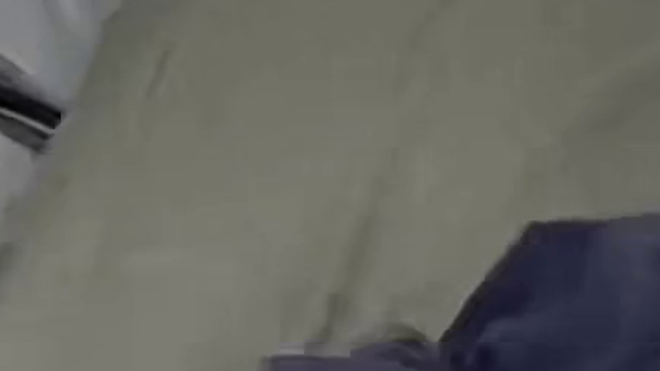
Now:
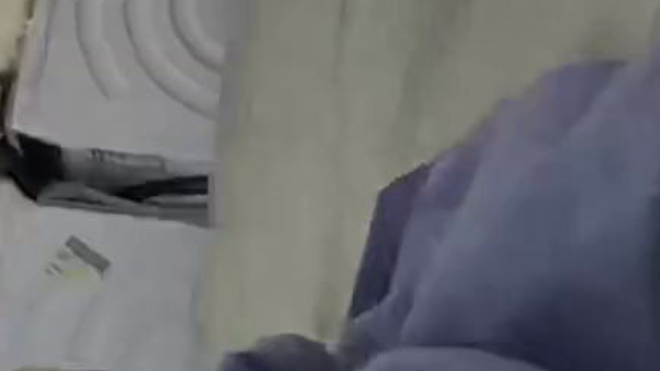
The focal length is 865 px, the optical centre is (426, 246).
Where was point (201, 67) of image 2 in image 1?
[91, 3]
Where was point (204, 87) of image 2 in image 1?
[85, 23]
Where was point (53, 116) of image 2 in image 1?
out of view
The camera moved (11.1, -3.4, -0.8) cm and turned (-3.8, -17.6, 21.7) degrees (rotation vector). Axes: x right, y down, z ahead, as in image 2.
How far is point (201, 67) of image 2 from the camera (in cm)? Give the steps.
Same point in image 1: (91, 3)
Lens distortion: too large to triangulate
Depth by eye ~ 134.7 cm
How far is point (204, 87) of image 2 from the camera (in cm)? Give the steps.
Same point in image 1: (85, 23)
Lens distortion: too large to triangulate
Depth by eye ~ 134.1 cm
